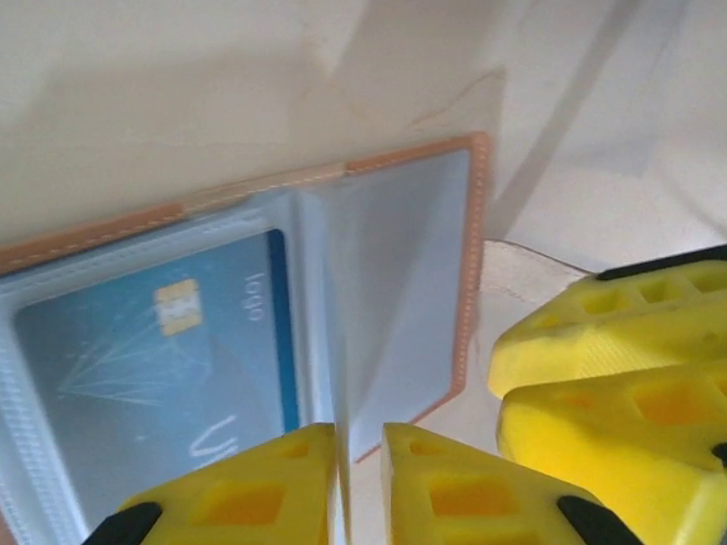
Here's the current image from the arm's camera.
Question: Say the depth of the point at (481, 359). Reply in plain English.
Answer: The point at (481, 359) appears at a camera distance of 8.8in.

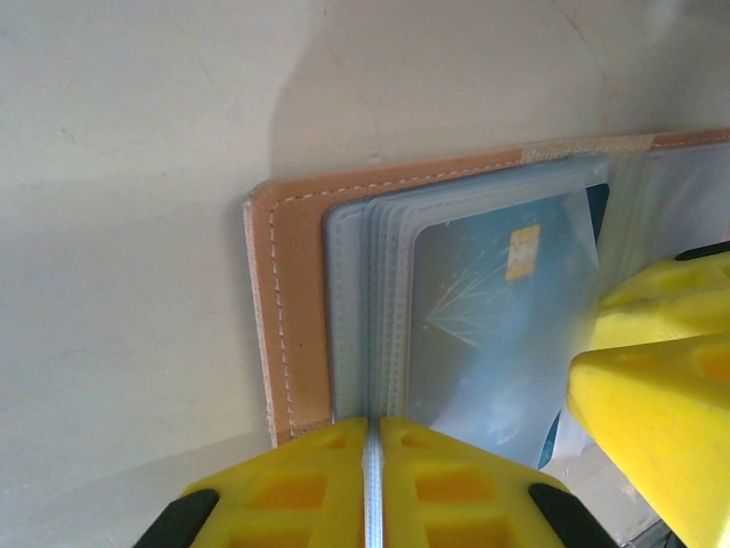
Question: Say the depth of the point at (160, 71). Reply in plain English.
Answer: The point at (160, 71) appears at a camera distance of 2.4in.

